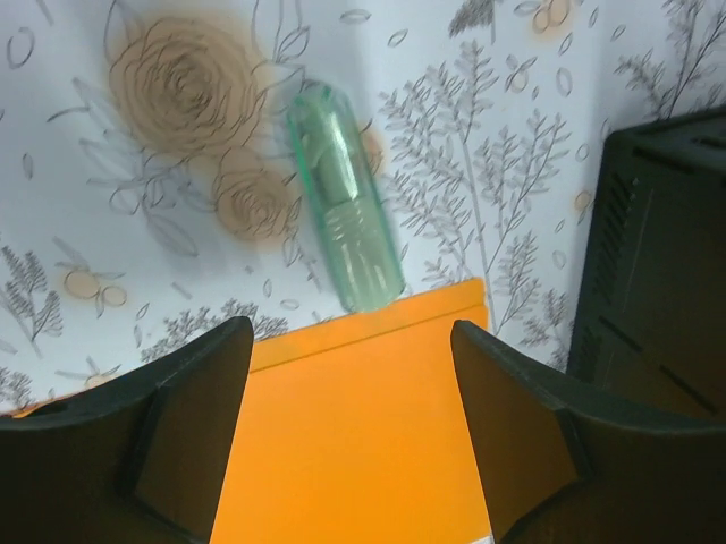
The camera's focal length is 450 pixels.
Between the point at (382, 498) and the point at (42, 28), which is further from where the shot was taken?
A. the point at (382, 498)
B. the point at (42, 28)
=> A. the point at (382, 498)
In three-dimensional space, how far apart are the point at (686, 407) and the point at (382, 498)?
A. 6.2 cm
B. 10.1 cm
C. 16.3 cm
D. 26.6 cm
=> C. 16.3 cm
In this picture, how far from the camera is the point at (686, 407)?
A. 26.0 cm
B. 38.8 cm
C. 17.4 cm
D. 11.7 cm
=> C. 17.4 cm
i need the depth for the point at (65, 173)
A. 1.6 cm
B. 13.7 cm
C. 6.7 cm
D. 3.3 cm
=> B. 13.7 cm
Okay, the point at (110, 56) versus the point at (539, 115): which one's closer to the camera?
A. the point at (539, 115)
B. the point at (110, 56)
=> B. the point at (110, 56)
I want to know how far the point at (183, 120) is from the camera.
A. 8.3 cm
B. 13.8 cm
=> B. 13.8 cm
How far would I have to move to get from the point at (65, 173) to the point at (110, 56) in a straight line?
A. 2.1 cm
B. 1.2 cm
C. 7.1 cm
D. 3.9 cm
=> D. 3.9 cm
